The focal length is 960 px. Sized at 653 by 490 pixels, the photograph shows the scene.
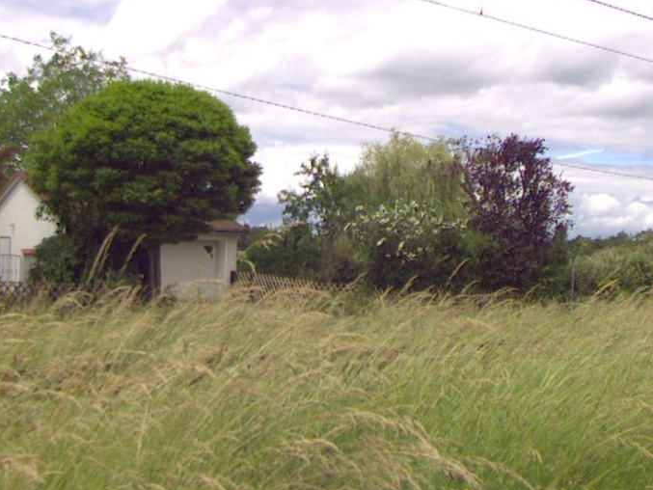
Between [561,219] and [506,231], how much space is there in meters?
2.56

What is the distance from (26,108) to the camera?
132ft

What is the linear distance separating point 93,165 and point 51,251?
3.32 meters

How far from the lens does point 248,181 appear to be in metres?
25.3

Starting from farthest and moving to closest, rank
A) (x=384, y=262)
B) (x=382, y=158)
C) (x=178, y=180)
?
(x=382, y=158) → (x=384, y=262) → (x=178, y=180)

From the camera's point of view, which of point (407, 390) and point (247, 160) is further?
point (247, 160)

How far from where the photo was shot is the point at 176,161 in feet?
76.1

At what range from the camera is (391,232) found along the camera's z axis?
1237 inches

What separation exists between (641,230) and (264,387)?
139ft

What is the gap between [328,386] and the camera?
17.0 feet

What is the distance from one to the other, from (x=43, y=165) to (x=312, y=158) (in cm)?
1098

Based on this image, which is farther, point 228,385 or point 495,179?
point 495,179

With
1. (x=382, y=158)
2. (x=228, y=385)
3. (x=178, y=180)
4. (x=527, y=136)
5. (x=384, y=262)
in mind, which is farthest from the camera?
(x=382, y=158)

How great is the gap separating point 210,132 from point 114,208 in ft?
11.0

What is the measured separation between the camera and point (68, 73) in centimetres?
4231

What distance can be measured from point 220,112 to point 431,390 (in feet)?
63.5

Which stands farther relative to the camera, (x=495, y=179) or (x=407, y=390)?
(x=495, y=179)

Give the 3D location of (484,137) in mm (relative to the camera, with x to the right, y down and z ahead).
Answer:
(5551, -3672, 34571)

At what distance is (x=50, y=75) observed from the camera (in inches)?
1677

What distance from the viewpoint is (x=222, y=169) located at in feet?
78.3

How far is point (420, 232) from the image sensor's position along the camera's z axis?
31.0 m

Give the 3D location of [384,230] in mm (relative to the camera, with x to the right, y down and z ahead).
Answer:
(1851, -455, 31338)

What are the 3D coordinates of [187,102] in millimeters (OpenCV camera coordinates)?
(-3482, -3410, 23761)
